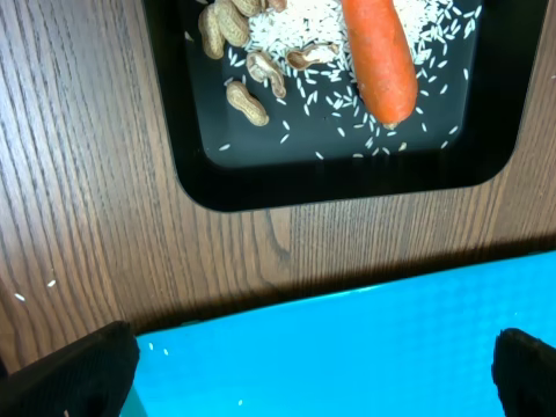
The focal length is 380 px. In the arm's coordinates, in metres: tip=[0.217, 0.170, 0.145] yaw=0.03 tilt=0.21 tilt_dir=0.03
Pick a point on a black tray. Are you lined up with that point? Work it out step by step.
Black tray: pixel (277, 178)
Going straight down, the gripper lands at: (263, 157)
Error right in the picture ≈ 0.008 m
Error up in the picture ≈ -0.011 m
Picture right, in the arm's axes = (cos(yaw), sin(yaw)) = (cos(0.03), sin(0.03)) = (1.000, 0.030)
Picture up, in the arm's axes = (-sin(yaw), cos(yaw)) = (-0.030, 1.000)
Move = error right * picture right + error up * picture up = 0.008 * (1.000, 0.030) + (-0.011) * (-0.030, 1.000) = (0.008, -0.011) m
Goal = tip + move = (0.217, 0.170) + (0.008, -0.011) = (0.225, 0.159) m
Distance to move = sqrt(0.008^2 + (-0.011)^2) = 0.014 m
Lined up (within 0.02 m)? 0.014 < 0.02, so yes
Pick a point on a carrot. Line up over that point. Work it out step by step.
Carrot: pixel (380, 50)
Going straight down, the gripper lands at: (263, 157)
Error right in the picture ≈ 0.059 m
Error up in the picture ≈ 0.062 m
Picture right, in the arm's axes = (cos(yaw), sin(yaw)) = (cos(0.03), sin(0.03)) = (1.000, 0.030)
Picture up, in the arm's axes = (-sin(yaw), cos(yaw)) = (-0.030, 1.000)
Move = error right * picture right + error up * picture up = 0.059 * (1.000, 0.030) + 0.062 * (-0.030, 1.000) = (0.057, 0.064) m
Goal = tip + move = (0.217, 0.170) + (0.057, 0.064) = (0.274, 0.234) m
Distance to move = sqrt(0.057^2 + 0.064^2) = 0.086 m
Lined up already (within 0.02 m)? 0.086 >= 0.02, so no
